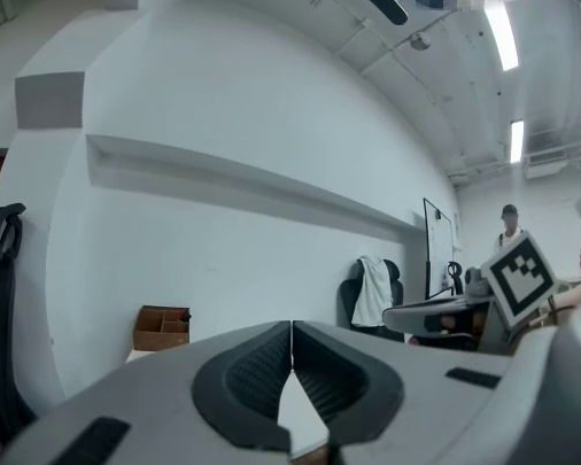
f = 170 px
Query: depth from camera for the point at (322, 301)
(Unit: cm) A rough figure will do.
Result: Its depth is about 99 centimeters.
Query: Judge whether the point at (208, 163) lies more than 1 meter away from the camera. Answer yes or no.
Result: no
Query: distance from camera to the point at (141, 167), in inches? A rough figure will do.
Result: I'd say 23 inches.
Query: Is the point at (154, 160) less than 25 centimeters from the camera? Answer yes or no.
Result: no
